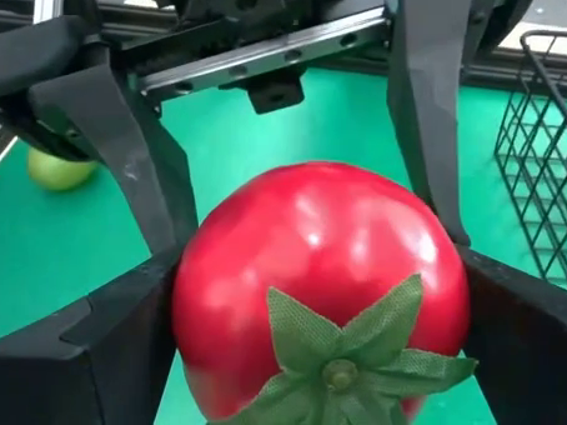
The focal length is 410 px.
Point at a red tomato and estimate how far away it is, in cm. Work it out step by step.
Pixel: (322, 233)
Edges: (174, 314), (449, 239)
Span in the image = sqrt((449 - 174)^2 + (314 - 239)^2) = 285 px
Actual span: about 6.1 cm
Depth = focal length * actual span / span in the image = 410 * 6.1 / 285 = 8.8 cm
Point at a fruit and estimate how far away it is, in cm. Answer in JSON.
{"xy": [59, 174], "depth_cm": 34.0}
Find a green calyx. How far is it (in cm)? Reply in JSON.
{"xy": [351, 369], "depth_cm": 7.8}
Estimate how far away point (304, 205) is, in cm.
8.7
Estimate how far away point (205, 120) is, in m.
0.430
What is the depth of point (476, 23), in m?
0.143
